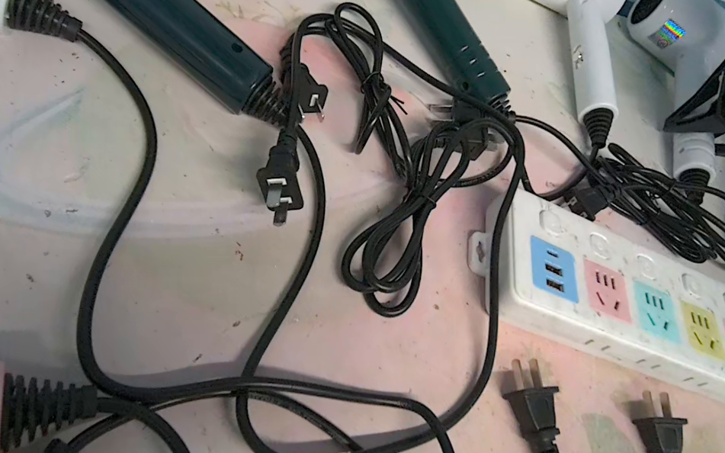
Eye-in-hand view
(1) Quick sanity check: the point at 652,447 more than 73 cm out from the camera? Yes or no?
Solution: No.
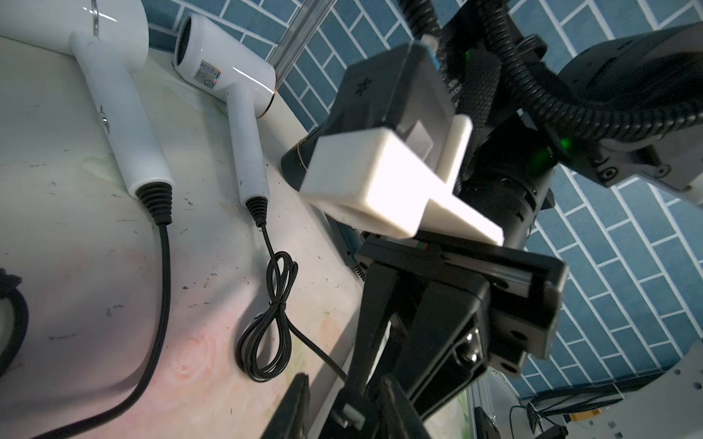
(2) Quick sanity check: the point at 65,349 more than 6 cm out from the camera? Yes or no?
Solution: Yes.
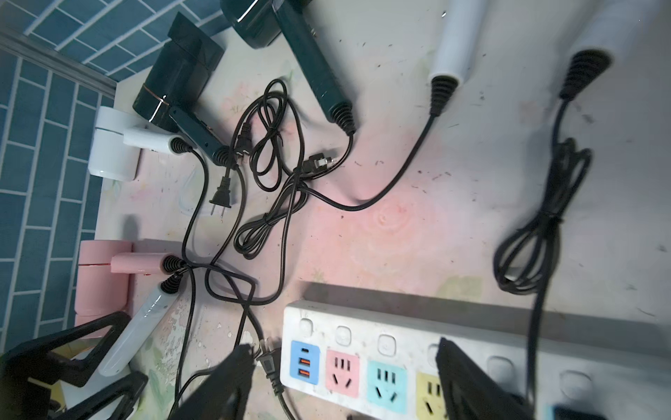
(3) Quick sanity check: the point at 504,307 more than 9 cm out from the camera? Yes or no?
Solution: Yes.
